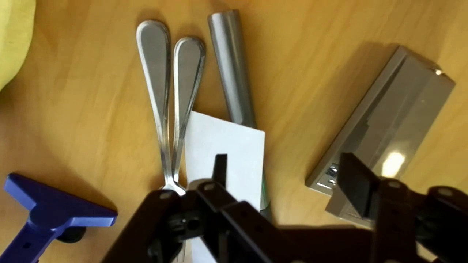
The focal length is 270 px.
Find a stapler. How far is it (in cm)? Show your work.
Location: (388, 124)
Endpoints: (349, 117), (413, 157)
Apparent span = sqrt((413 - 349)**2 + (157 - 117)**2) = 75 px
Real span ~ 5.5 cm
Depth = focal length * real span / apparent span = 270 * 5.5 / 75 = 19.8 cm
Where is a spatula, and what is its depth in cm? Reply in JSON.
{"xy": [233, 69], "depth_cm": 18.8}
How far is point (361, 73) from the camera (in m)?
0.21
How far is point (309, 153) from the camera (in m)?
0.24
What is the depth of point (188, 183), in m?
0.25
